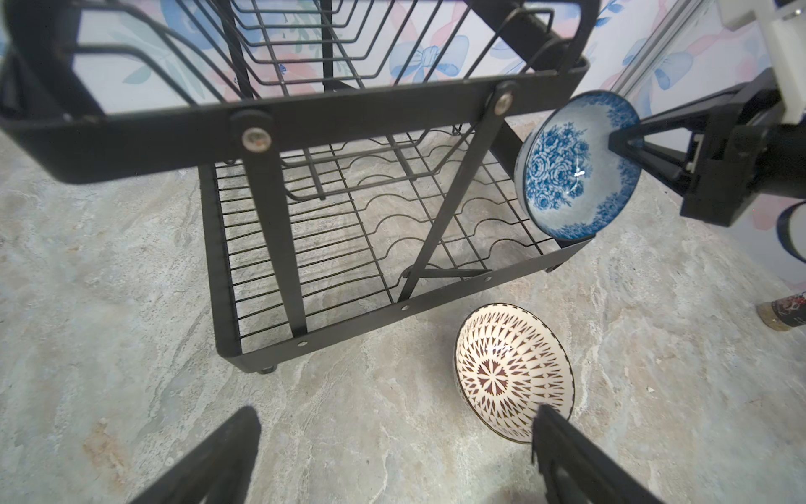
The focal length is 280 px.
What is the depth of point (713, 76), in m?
0.534
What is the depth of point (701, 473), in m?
0.295
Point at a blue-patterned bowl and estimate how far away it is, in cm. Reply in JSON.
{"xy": [567, 170], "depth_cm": 29.4}
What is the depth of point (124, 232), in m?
0.316
